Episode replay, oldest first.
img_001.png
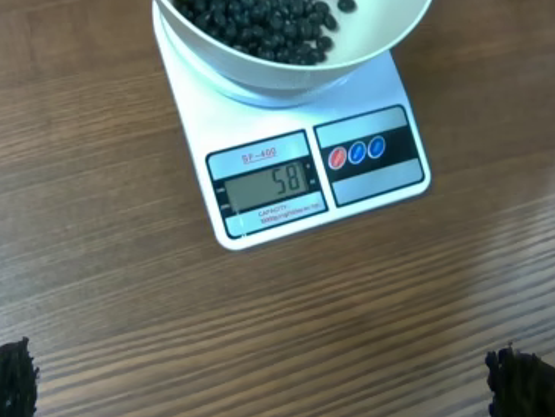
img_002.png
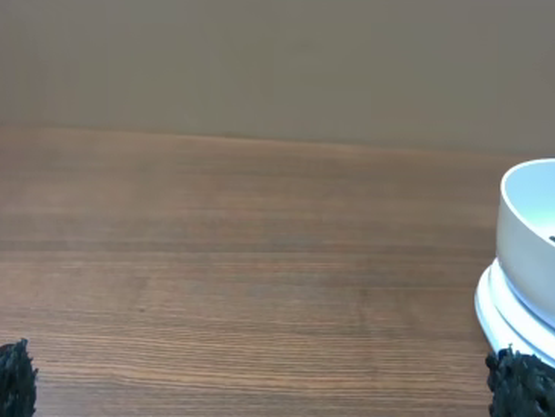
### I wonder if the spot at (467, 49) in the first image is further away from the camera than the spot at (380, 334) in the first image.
yep

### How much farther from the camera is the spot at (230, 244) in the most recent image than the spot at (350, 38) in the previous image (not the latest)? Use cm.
10.9

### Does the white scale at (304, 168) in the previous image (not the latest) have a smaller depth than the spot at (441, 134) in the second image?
yep

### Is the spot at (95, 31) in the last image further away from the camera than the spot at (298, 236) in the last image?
yep

